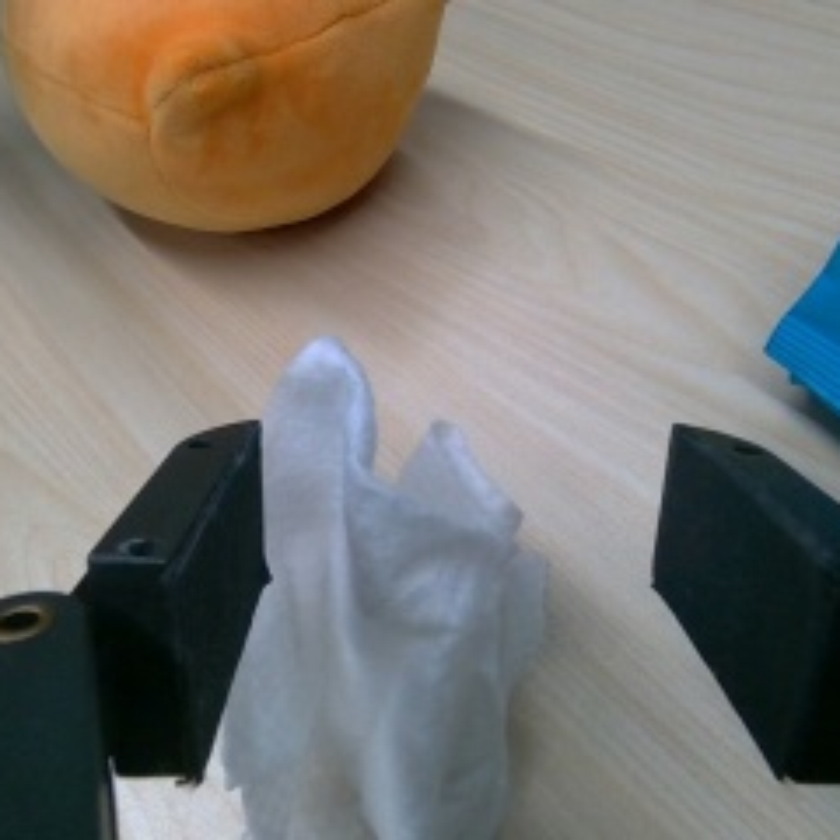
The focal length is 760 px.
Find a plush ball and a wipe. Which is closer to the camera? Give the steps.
Plush ball: pixel (222, 110), depth ~ 20.4 cm
Wipe: pixel (397, 631), depth ~ 11.1 cm
Depths: 11.1 < 20.4
Closer: wipe
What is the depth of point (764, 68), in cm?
28.5
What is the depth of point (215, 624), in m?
0.079
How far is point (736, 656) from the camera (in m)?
0.084
